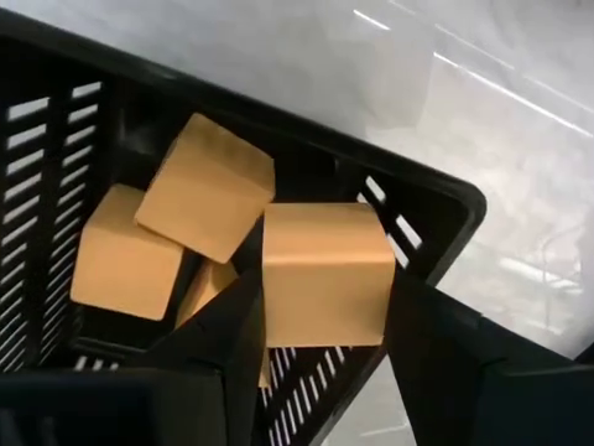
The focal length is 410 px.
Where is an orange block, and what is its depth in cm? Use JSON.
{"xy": [324, 291], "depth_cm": 9.0}
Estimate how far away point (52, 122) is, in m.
0.104
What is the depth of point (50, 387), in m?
0.035
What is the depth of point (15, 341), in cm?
12.9
